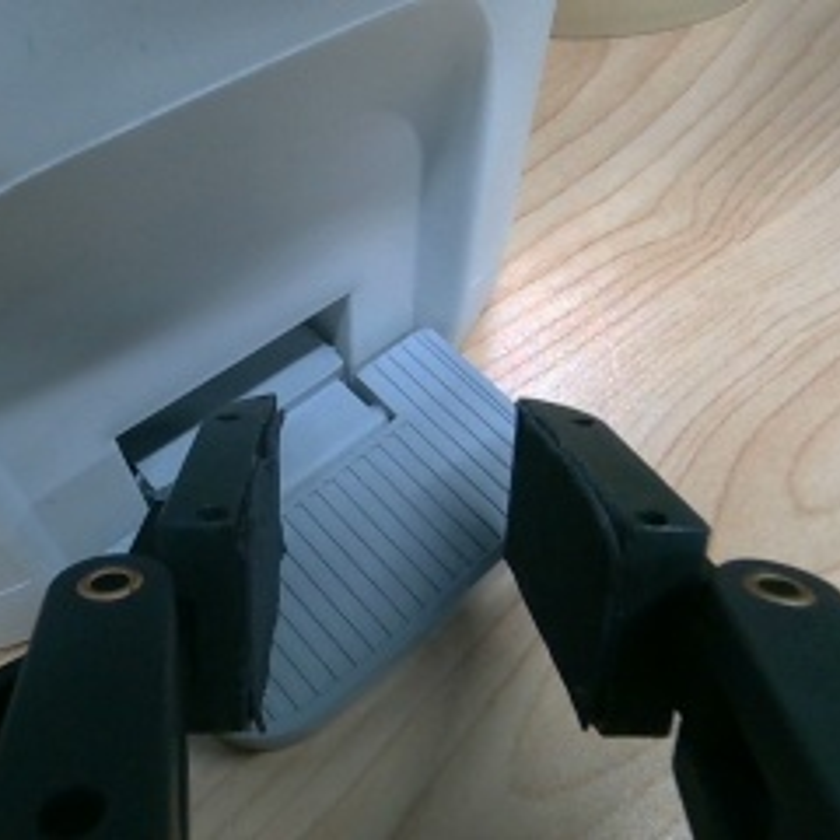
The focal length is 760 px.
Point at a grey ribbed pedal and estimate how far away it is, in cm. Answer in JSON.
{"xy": [397, 516], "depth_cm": 10.0}
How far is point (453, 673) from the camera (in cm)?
11.1
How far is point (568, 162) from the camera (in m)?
0.18
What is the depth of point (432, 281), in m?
0.12
